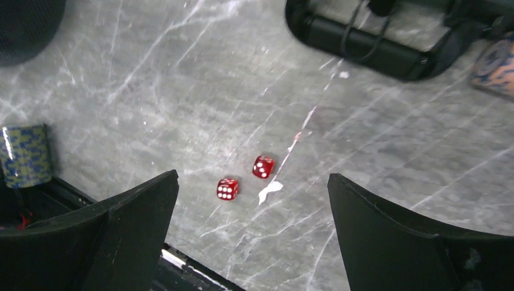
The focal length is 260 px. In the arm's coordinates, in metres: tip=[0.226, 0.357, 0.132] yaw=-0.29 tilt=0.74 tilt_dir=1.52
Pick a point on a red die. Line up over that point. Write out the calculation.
Red die: at (265, 163)
Going straight down, the gripper lands at: (280, 145)
Offset right in the image ≈ -0.013 m
Offset up in the image ≈ -0.015 m
Image right, in the arm's axes = (cos(yaw), sin(yaw)) = (cos(-0.29), sin(-0.29)) = (0.958, -0.286)
Image up, in the arm's axes = (-sin(yaw), cos(yaw)) = (0.286, 0.958)
Move = offset right * image right + offset up * image up = -0.013 * (0.958, -0.286) + (-0.015) * (0.286, 0.958) = (-0.017, -0.011) m
New position = tip + move = (0.226, 0.357) + (-0.017, -0.011) = (0.209, 0.346) m
Distance to move = sqrt((-0.017)^2 + (-0.011)^2) = 0.02025 m
Lined up to begin with (within 0.02 m)? 0.02025 >= 0.02, so no
